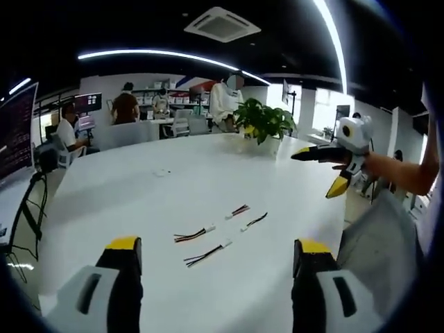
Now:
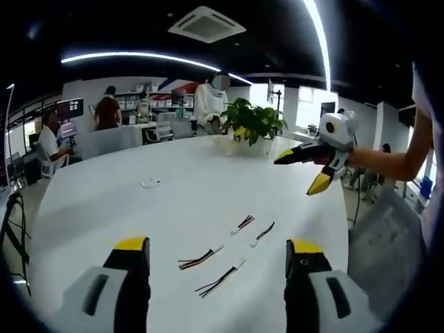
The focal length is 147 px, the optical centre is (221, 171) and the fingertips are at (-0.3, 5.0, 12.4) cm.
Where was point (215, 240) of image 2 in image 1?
[208, 221]
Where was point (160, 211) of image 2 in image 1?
[166, 196]
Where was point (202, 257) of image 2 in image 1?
[195, 234]
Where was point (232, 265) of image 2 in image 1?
[219, 243]
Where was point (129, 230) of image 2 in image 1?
[135, 212]
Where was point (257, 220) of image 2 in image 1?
[252, 209]
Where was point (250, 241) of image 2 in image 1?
[241, 226]
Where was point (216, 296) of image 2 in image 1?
[201, 268]
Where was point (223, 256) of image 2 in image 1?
[213, 235]
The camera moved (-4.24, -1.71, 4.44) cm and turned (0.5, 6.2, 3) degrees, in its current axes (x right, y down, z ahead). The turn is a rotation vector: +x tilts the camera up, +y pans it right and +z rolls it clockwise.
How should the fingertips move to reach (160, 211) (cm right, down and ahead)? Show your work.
Same point in image 1: (166, 196)
Lens distortion: too large to triangulate
Depth: about 34.1 cm
Right of the camera: about -15.4 cm
Down from the camera: about 10.1 cm
From the fingertips = (right, down, depth) - fingertips = (-15.4, 10.1, 34.1) - (-0.3, 5.0, 12.4) = (-15.1, 5.1, 21.7) cm
Between the fingers? no
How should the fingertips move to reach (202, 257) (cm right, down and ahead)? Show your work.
Same point in image 1: (195, 234)
Lens distortion: large, but it mostly cancels out here
Corrected for the turn = (195, 234) rotated by (-0.5, -6.2, -3) degrees = (182, 239)
Parallax in x = 182 - 202 = -20 px
Pixels from centre = 182 - 221 = -39 px
Depth = (focal length * move right - pixels from centre * move ahead) / parallax = (147 * (-4.24) - (-39) * 4.44) / (-20) = (-623.28 - (-173.16)) / (-20) = -450.12 / (-20) = 22.5 cm
Right of the camera: about -3.4 cm
Down from the camera: about 15.2 cm
From the fingertips = (right, down, depth) - fingertips = (-3.4, 15.2, 22.5) - (-0.3, 5.0, 12.4) = (-3.1, 10.2, 10.1) cm
Between the fingers? no
